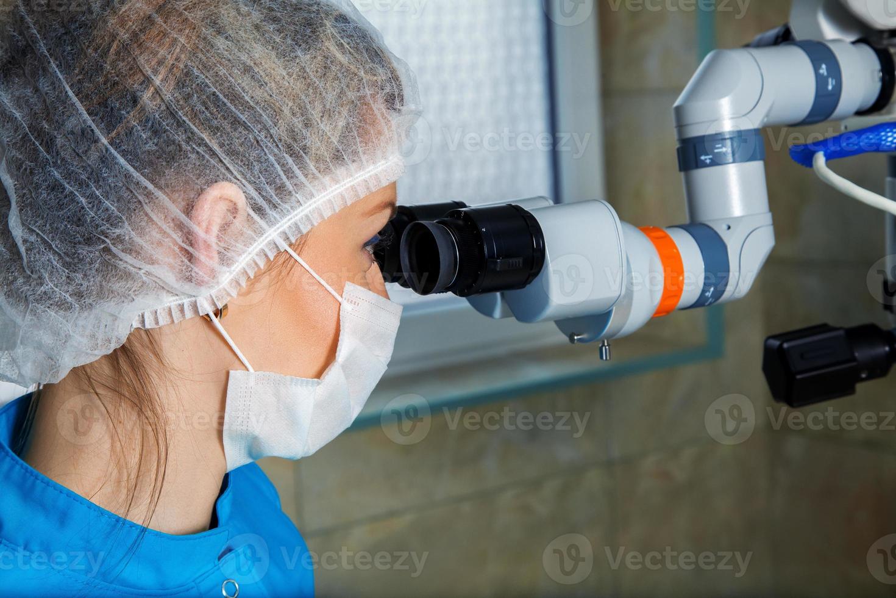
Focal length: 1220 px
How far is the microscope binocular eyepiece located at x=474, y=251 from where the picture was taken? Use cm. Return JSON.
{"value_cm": 64.7}
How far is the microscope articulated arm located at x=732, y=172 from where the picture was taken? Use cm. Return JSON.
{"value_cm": 74.0}
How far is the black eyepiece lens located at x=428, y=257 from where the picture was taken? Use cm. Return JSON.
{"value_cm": 67.6}
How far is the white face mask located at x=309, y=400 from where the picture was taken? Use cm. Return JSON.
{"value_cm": 71.4}
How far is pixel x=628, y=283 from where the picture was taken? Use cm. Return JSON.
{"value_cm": 69.8}
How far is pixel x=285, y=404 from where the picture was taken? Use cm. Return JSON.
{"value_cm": 71.0}
